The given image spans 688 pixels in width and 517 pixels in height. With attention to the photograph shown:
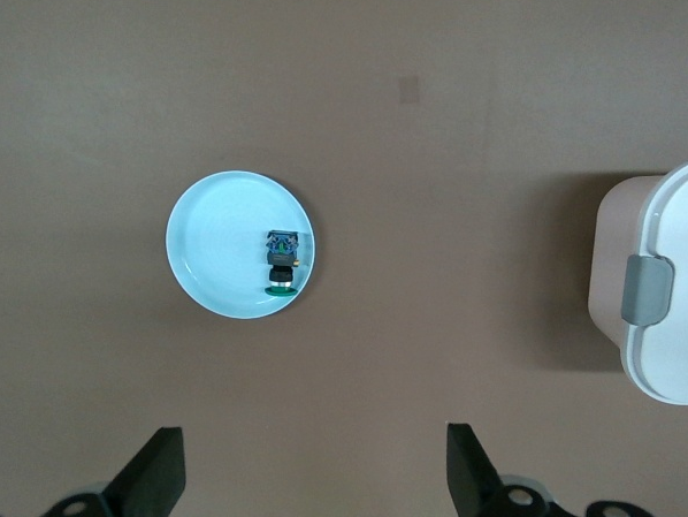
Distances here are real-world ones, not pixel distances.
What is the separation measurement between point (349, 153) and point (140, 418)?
46.7 centimetres

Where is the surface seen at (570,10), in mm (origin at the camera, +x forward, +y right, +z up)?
(490, 250, 273)

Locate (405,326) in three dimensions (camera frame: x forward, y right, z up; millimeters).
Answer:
(577, 80, -88)

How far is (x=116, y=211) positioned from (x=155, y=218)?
5.1 centimetres

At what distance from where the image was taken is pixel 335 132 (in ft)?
1.74

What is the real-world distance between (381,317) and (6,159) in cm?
51.1

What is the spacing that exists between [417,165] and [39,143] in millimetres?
464

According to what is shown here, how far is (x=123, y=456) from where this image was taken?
64.1 centimetres

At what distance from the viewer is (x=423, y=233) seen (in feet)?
1.81

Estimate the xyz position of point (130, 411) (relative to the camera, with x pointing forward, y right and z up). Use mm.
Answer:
(624, -301, -216)

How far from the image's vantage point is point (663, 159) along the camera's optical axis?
51.8 cm

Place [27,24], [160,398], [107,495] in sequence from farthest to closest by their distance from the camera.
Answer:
[160,398] → [27,24] → [107,495]

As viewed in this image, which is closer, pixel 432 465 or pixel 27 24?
pixel 27 24

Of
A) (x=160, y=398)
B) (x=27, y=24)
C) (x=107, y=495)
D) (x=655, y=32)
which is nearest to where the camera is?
(x=107, y=495)

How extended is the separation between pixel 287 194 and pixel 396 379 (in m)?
0.28

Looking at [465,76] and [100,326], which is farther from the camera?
[100,326]

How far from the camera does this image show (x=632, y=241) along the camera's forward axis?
41.7 cm

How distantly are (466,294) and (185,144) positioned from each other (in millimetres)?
393

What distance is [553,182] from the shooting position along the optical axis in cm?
53.0

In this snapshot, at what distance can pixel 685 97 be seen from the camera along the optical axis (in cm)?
50.3

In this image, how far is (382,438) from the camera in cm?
61.4

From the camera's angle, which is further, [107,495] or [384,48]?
[384,48]

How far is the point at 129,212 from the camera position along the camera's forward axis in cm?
56.3
